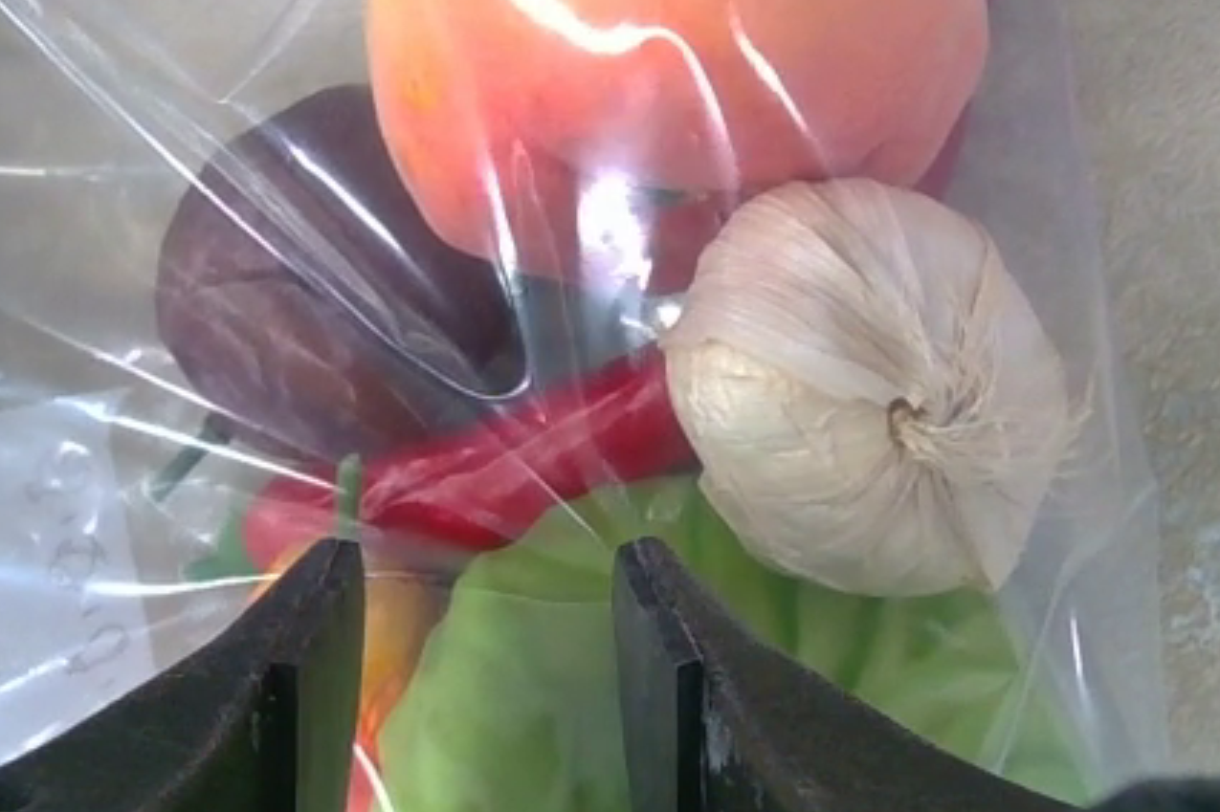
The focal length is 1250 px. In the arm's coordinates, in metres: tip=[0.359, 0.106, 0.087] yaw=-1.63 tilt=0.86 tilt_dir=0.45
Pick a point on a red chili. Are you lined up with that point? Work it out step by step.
Red chili: pixel (454, 492)
Where the gripper would land if lowered vertically: (543, 534)
Gap right in the image ≈ -0.015 m
Gap up in the image ≈ 0.004 m
Image right, in the arm's axes = (cos(yaw), sin(yaw)) = (cos(-1.63), sin(-1.63)) = (-0.059, -0.998)
Image up, in the arm's axes = (-sin(yaw), cos(yaw)) = (0.998, -0.059)
Move = gap right * image right + gap up * image up = -0.015 * (-0.059, -0.998) + 0.004 * (0.998, -0.059) = (0.005, 0.015) m
New position = tip + move = (0.359, 0.106) + (0.005, 0.015) = (0.364, 0.121) m
Length of the move = sqrt(0.005^2 + 0.015^2) = 0.016 m
Lined up (within 0.02 m)? 0.016 < 0.02, so yes
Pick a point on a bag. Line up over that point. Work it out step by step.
Bag: pixel (33, 213)
Where the gripper would land if lowered vertically: (543, 534)
Gap right in the image ≈ -0.153 m
Gap up in the image ≈ 0.043 m
Image right, in the arm's axes = (cos(yaw), sin(yaw)) = (cos(-1.63), sin(-1.63)) = (-0.059, -0.998)
Image up, in the arm's axes = (-sin(yaw), cos(yaw)) = (0.998, -0.059)
Move = gap right * image right + gap up * image up = -0.153 * (-0.059, -0.998) + 0.043 * (0.998, -0.059) = (0.052, 0.150) m
New position = tip + move = (0.359, 0.106) + (0.052, 0.150) = (0.411, 0.256) m
Length of the move = sqrt(0.052^2 + 0.150^2) = 0.159 m
Lined up before the move (within 0.02 m)? 0.159 >= 0.02, so no
